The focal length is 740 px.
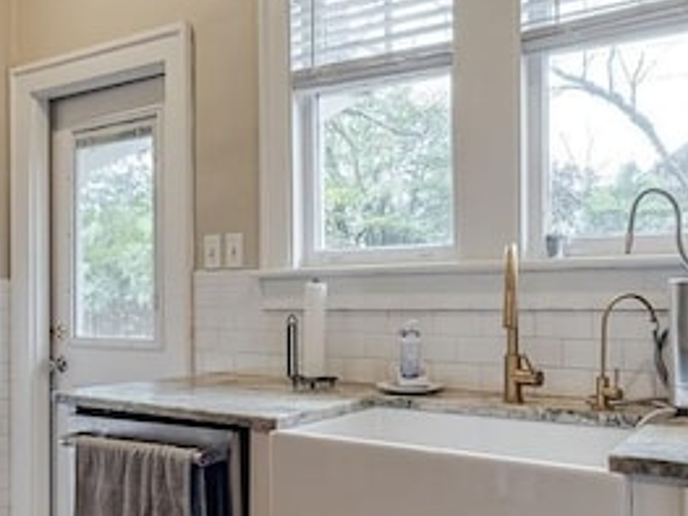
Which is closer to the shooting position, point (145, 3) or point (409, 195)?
point (409, 195)

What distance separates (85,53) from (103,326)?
1.10 m

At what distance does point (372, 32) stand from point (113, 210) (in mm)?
1382

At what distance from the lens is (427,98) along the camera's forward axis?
230 cm

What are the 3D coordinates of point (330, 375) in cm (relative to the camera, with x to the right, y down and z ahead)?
(-3, 37, 229)

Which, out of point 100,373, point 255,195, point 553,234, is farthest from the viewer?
point 100,373

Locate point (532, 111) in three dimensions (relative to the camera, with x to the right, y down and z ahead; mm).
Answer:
(539, -409, 2089)

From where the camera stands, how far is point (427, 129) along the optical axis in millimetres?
2292

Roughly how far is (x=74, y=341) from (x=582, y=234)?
7.21 feet

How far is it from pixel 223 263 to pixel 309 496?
123cm

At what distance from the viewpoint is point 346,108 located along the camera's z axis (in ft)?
8.12

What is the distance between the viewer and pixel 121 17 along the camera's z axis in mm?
3016

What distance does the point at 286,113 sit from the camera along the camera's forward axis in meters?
2.51

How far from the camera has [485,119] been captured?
2.10 meters

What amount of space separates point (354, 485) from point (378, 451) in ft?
0.32

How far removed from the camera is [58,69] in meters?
3.17

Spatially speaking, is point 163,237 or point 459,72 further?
point 163,237

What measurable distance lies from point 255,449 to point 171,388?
1.80ft

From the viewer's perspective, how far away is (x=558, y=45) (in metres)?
2.03

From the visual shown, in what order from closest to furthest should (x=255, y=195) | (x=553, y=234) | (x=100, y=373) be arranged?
1. (x=553, y=234)
2. (x=255, y=195)
3. (x=100, y=373)

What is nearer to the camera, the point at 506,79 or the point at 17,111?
the point at 506,79

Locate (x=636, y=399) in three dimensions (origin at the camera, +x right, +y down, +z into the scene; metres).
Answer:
(0.75, 0.36, 1.81)

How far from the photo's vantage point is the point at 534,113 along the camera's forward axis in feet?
6.84
